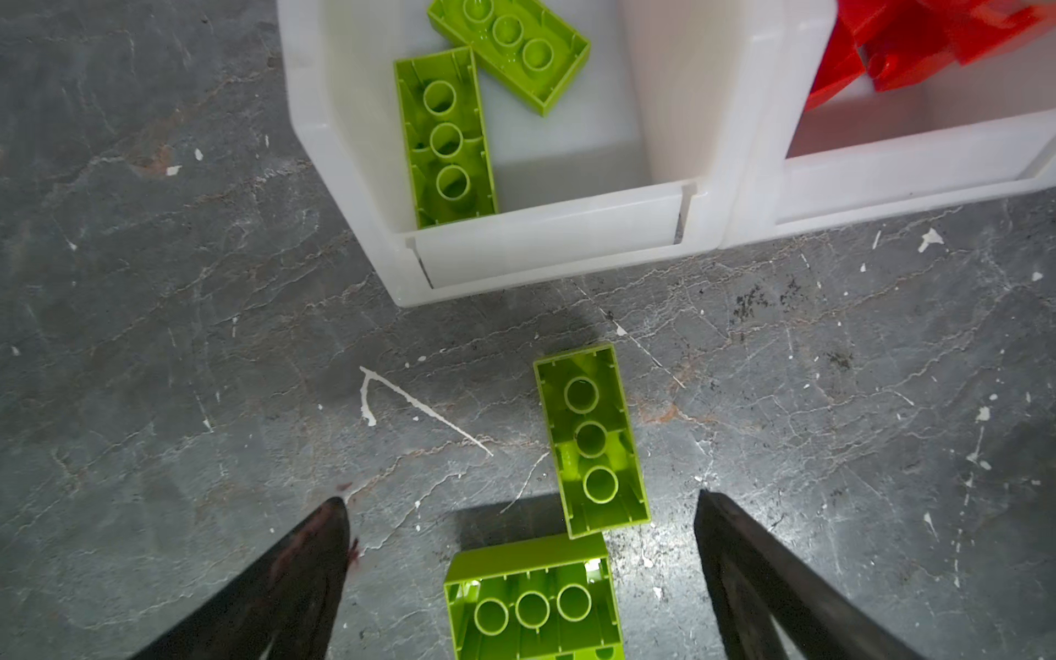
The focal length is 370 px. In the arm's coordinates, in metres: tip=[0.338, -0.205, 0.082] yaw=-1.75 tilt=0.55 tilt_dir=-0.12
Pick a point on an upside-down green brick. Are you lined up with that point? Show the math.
Upside-down green brick: at (592, 439)
Going straight down, the gripper lands at: (530, 451)
Gap right in the picture: about 0.025 m
Gap up in the picture: about 0.010 m
Picture right, in the arm's axes = (cos(yaw), sin(yaw)) = (cos(-1.75), sin(-1.75)) = (-0.178, -0.984)
Picture up, in the arm's axes = (-sin(yaw), cos(yaw)) = (0.984, -0.178)
Move = gap right * picture right + gap up * picture up = 0.025 * (-0.178, -0.984) + 0.010 * (0.984, -0.178) = (0.005, -0.026) m
New position = tip + move = (0.338, -0.205) + (0.005, -0.026) = (0.343, -0.231) m
Distance to move = sqrt(0.005^2 + (-0.026)^2) = 0.026 m
Lined up (within 0.02 m)? 0.026 >= 0.02, so no
